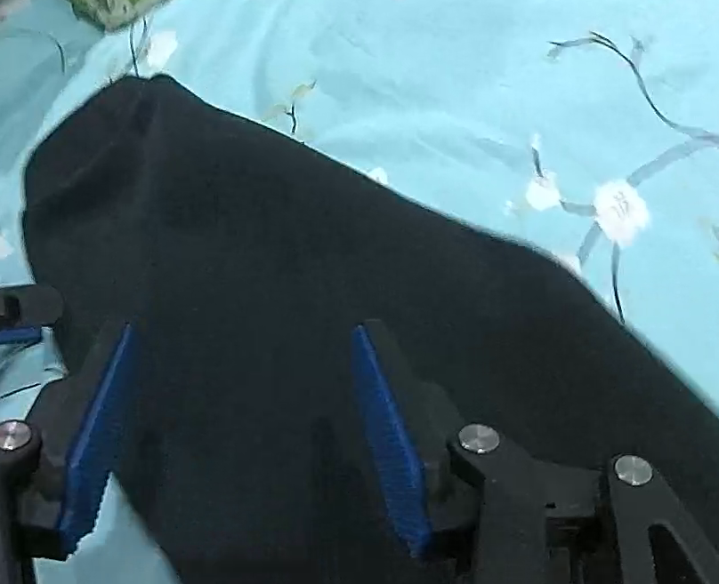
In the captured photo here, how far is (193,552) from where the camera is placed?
0.560 feet

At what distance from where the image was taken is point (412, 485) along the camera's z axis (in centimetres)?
8.2

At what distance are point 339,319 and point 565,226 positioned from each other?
97 mm

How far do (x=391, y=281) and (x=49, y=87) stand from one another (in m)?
0.345

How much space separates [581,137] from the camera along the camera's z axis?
0.226 m

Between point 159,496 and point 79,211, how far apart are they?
152mm

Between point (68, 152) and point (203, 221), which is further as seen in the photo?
point (68, 152)

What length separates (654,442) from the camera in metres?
0.145

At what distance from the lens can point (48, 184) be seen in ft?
0.865

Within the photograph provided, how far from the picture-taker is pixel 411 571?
0.150 meters

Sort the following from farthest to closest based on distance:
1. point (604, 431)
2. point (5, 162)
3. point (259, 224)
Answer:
point (5, 162)
point (259, 224)
point (604, 431)

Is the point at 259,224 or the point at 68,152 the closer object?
the point at 259,224

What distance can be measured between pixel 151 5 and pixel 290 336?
357 mm

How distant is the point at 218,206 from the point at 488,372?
130 mm

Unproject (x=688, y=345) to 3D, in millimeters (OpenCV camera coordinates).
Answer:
(116, 24, 168)

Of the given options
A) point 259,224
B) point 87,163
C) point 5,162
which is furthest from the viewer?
point 5,162

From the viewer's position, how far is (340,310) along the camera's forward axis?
20.2 centimetres

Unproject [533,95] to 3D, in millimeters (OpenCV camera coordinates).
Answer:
(88, -90, 247)

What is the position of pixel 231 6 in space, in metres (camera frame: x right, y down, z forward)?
(-0.091, -0.213, 0.363)

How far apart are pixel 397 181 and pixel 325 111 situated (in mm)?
72

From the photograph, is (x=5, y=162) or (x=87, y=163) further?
(x=5, y=162)

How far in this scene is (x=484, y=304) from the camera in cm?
18.7

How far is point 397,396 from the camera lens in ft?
0.326
